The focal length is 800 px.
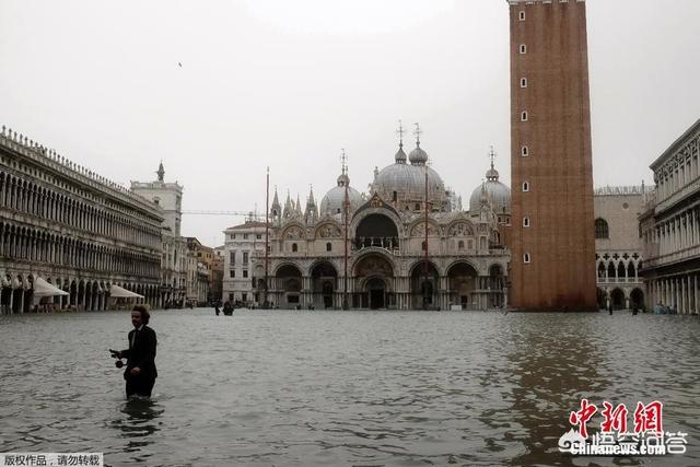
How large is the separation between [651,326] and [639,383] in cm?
2275

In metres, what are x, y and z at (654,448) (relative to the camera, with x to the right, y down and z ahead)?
(2.65, 1.88, 6.95)

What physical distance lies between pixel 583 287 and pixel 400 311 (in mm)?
19108

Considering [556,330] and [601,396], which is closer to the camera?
[601,396]

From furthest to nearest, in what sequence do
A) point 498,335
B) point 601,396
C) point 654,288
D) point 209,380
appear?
1. point 654,288
2. point 498,335
3. point 209,380
4. point 601,396

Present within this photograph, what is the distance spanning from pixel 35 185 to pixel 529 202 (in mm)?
36667

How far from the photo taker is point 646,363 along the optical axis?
49.1 feet

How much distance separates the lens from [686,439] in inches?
292

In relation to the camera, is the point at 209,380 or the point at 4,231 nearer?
the point at 209,380

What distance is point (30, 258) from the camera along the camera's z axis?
5134cm

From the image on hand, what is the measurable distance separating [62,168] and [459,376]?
50859 millimetres

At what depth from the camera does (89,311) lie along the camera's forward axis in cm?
6072

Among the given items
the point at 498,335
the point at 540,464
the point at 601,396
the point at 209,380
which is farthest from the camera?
the point at 498,335

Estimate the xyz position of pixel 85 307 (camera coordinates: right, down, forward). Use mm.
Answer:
(-20732, 5837, 62594)

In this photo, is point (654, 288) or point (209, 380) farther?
point (654, 288)

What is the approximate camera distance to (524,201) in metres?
63.5

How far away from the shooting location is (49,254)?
55.1 metres

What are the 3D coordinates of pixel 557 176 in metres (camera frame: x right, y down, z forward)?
(16.41, -4.50, 63.16)

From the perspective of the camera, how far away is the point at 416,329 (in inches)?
1222

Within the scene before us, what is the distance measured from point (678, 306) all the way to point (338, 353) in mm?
39715

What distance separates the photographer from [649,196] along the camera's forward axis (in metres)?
72.1

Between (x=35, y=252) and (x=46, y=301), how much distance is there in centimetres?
375

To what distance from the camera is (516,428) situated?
8.10 metres
